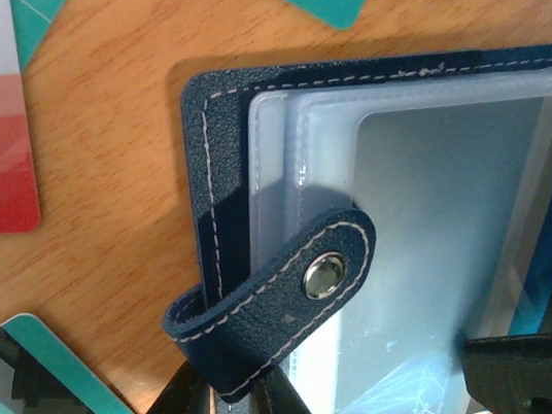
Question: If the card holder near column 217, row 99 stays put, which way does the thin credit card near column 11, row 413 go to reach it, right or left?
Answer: right

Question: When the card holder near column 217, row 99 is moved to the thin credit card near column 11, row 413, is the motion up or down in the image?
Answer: down

